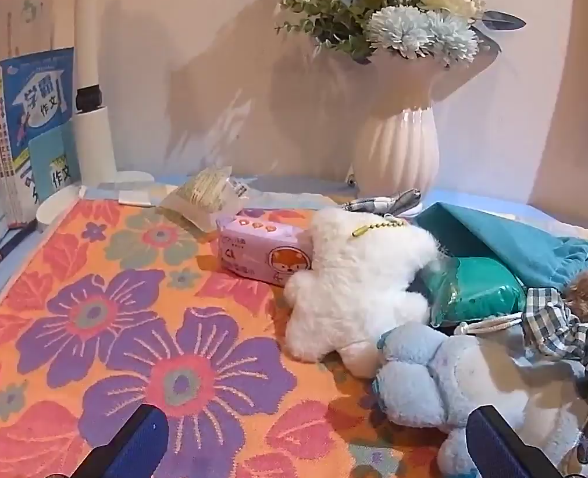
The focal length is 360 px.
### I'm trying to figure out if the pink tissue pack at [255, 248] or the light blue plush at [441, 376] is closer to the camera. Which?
light blue plush

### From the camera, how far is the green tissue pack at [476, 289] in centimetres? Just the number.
16

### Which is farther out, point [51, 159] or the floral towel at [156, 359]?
point [51, 159]

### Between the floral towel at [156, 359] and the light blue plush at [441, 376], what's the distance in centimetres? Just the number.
15

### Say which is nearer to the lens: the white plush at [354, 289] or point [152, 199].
white plush at [354, 289]

